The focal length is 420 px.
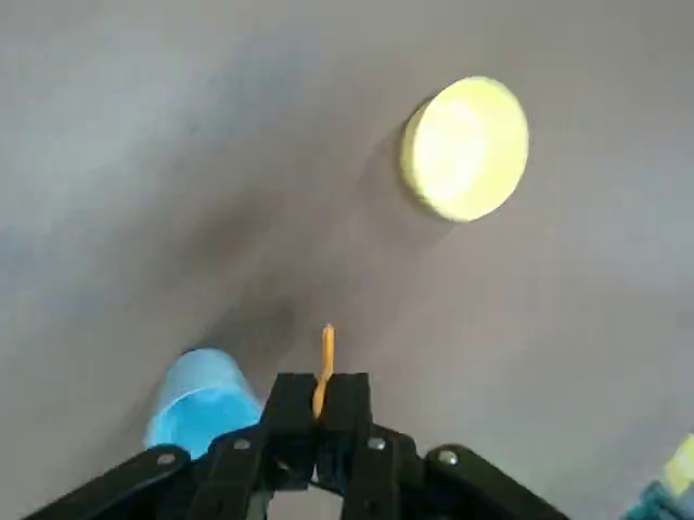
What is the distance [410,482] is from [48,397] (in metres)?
0.340

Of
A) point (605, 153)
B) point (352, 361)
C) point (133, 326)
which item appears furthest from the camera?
point (605, 153)

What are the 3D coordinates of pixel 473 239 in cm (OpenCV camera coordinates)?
(13.0, -2.6, 44.5)

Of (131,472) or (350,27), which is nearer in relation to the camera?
(131,472)

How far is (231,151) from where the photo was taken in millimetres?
332

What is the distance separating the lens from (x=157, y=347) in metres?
0.346

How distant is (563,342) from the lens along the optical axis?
0.541 metres

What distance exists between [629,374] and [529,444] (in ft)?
0.643

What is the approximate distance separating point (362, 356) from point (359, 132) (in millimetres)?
218

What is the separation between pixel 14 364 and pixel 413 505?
339 millimetres

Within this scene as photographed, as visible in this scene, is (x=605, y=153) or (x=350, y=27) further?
(x=605, y=153)

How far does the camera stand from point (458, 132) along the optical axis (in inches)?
15.84

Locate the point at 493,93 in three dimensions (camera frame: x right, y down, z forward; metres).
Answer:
(0.125, -0.149, 0.363)

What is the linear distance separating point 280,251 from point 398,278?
124 millimetres

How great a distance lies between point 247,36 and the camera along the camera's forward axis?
317 millimetres

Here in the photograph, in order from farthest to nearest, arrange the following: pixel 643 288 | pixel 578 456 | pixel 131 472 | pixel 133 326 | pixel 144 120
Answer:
pixel 578 456, pixel 643 288, pixel 133 326, pixel 144 120, pixel 131 472

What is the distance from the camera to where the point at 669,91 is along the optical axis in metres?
0.504

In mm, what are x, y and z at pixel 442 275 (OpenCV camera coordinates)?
(97, 12, 440)

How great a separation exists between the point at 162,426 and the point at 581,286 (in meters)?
0.494

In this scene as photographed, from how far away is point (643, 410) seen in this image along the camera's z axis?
65.4 centimetres

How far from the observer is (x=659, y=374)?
0.648 meters

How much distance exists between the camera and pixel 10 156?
0.279m

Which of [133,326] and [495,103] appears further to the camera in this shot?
[495,103]
